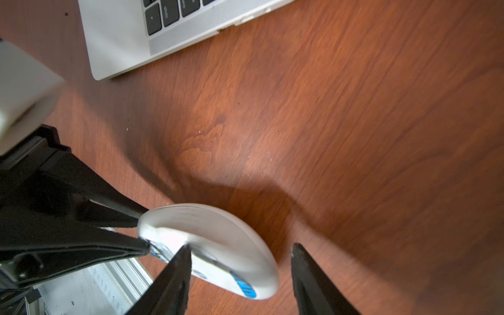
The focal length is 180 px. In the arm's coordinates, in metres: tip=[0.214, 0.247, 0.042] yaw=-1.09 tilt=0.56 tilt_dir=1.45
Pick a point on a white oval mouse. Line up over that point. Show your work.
White oval mouse: at (233, 260)
Spot straight below the gripper: (253, 246)
Offset right in the picture ≈ -0.009 m
Offset up in the picture ≈ -0.006 m
Picture right, in the arm's axes = (cos(yaw), sin(yaw)) = (cos(-1.09), sin(-1.09)) = (0.462, -0.887)
Picture up, in the arm's axes = (-sin(yaw), cos(yaw)) = (0.887, 0.462)
Move = offset right × picture right + offset up × picture up = -0.009 × (0.462, -0.887) + (-0.006) × (0.887, 0.462) = (-0.009, 0.005) m
New position = tip + move = (0.214, 0.247) + (-0.009, 0.005) = (0.205, 0.252) m
Length of the move = √((-0.009)² + 0.005²) = 0.010 m
Lined up already (within 0.02 m)? 0.010 < 0.02, so yes
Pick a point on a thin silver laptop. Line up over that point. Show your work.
Thin silver laptop: at (134, 31)
Spot straight below the gripper: (253, 246)
Offset right in the picture ≈ -0.120 m
Offset up in the picture ≈ 0.137 m
Picture right, in the arm's axes = (cos(yaw), sin(yaw)) = (cos(-1.09), sin(-1.09)) = (0.462, -0.887)
Picture up, in the arm's axes = (-sin(yaw), cos(yaw)) = (0.887, 0.462)
Move = offset right × picture right + offset up × picture up = -0.120 × (0.462, -0.887) + 0.137 × (0.887, 0.462) = (0.066, 0.170) m
New position = tip + move = (0.214, 0.247) + (0.066, 0.170) = (0.280, 0.417) m
Length of the move = √(0.066² + 0.170²) = 0.182 m
Lined up already (within 0.02 m)? 0.182 ≥ 0.02, so no
